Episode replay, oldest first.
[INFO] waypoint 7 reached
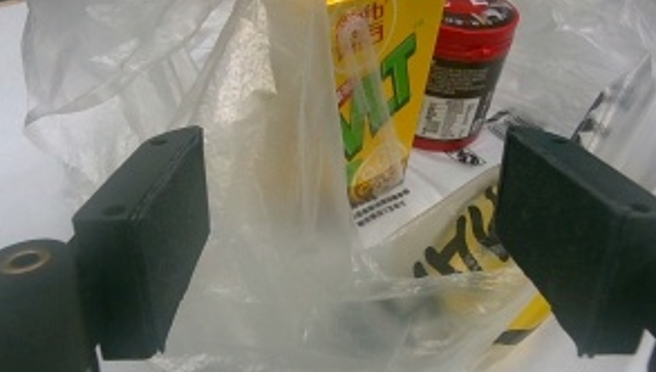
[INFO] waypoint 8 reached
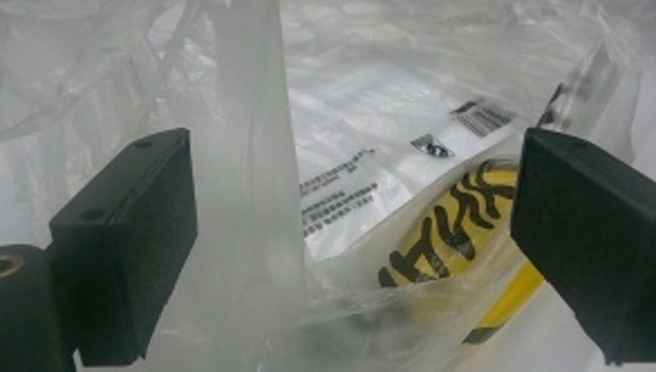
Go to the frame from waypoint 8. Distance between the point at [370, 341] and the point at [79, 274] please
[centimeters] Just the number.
10.4
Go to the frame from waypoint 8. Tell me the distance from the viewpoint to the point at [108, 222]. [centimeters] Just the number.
6.8
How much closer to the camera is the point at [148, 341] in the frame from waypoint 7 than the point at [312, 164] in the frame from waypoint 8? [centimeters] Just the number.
18.2
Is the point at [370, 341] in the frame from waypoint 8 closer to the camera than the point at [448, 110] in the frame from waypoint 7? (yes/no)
yes
